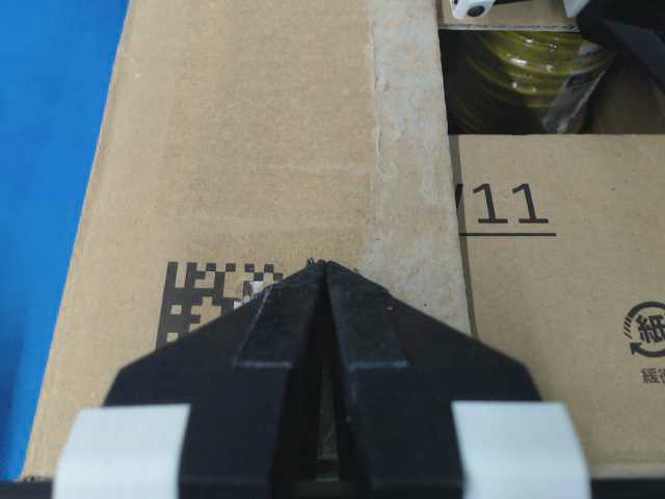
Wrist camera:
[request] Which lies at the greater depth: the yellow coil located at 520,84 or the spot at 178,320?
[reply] the yellow coil located at 520,84
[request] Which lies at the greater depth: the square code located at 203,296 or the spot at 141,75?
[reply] the spot at 141,75
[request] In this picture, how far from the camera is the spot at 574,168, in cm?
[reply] 15.4 cm
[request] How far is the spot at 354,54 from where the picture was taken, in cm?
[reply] 16.6 cm
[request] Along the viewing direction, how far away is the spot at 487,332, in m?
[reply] 0.135 m
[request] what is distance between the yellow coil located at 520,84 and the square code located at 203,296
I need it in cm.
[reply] 11.7 cm
